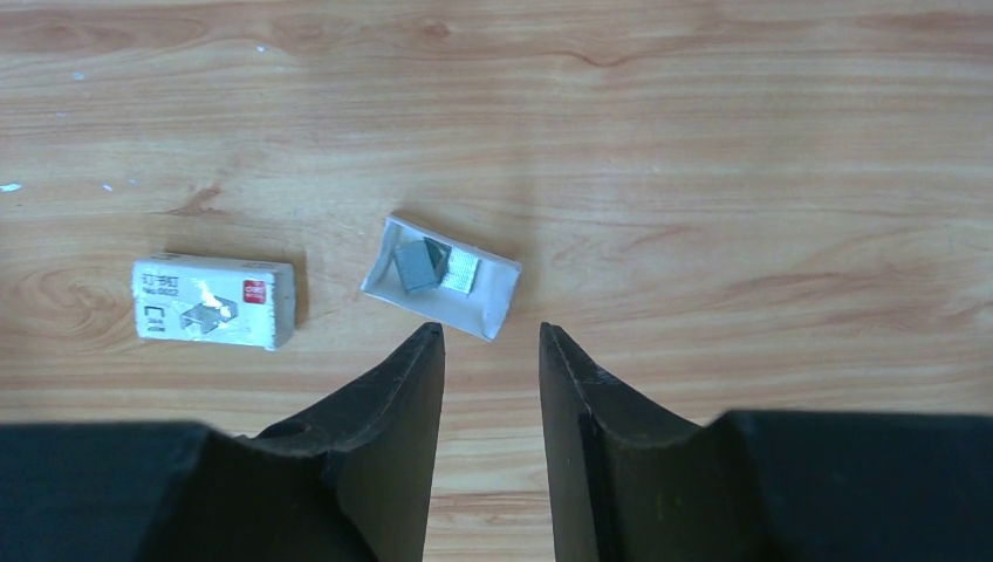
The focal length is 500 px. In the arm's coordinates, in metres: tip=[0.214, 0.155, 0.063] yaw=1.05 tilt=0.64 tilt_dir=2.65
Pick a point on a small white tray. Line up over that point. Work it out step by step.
Small white tray: at (473, 313)
Spot straight below the gripper: (480, 295)
Offset right in the picture ~ -0.003 m
Offset up in the picture ~ -0.007 m
Picture right, in the arm's axes = (cos(yaw), sin(yaw)) = (cos(1.05), sin(1.05)) = (0.498, 0.867)
Picture up, in the arm's axes = (-sin(yaw), cos(yaw)) = (-0.867, 0.498)
Move = offset right * picture right + offset up * picture up = -0.003 * (0.498, 0.867) + (-0.007) * (-0.867, 0.498) = (0.005, -0.006) m
Target = tip + move = (0.214, 0.155) + (0.005, -0.006) = (0.219, 0.149) m
Length of the move = sqrt(0.005**2 + (-0.006)**2) = 0.008 m
Already lined up (within 0.02 m)? 0.008 < 0.02, so yes
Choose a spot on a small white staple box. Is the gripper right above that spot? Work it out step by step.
Small white staple box: at (209, 299)
Spot straight below the gripper: (480, 295)
Offset right in the picture ~ -0.100 m
Offset up in the picture ~ 0.003 m
Picture right, in the arm's axes = (cos(yaw), sin(yaw)) = (cos(1.05), sin(1.05)) = (0.498, 0.867)
Picture up, in the arm's axes = (-sin(yaw), cos(yaw)) = (-0.867, 0.498)
Move = offset right * picture right + offset up * picture up = -0.100 * (0.498, 0.867) + 0.003 * (-0.867, 0.498) = (-0.052, -0.085) m
Target = tip + move = (0.214, 0.155) + (-0.052, -0.085) = (0.162, 0.070) m
Length of the move = sqrt((-0.052)**2 + (-0.085)**2) = 0.100 m
Lined up (within 0.02 m)? 0.100 >= 0.02, so no
